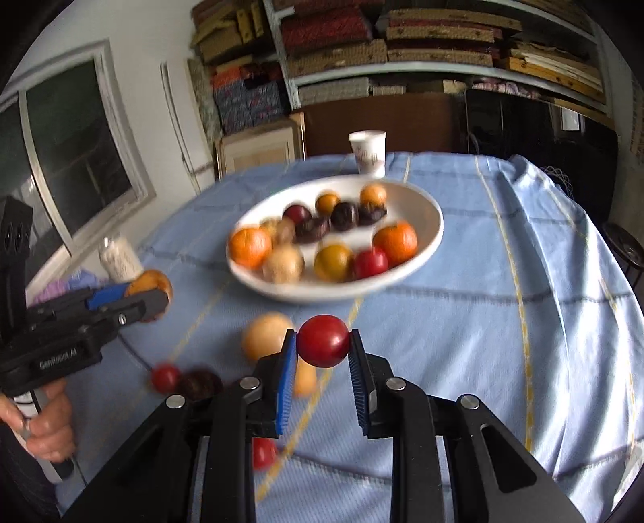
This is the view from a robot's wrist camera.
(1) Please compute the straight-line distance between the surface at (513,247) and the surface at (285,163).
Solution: approx. 601 millimeters
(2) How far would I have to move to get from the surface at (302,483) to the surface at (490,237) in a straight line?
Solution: approx. 318 millimeters
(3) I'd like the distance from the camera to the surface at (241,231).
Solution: approx. 248 millimeters
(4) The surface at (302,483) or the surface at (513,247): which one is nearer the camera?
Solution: the surface at (302,483)
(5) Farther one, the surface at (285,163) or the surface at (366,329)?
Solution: the surface at (285,163)
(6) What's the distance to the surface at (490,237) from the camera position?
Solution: approx. 257 millimeters
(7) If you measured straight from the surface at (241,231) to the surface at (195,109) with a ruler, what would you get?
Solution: approx. 1616 millimeters
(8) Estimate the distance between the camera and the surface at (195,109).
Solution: approx. 1210 millimeters
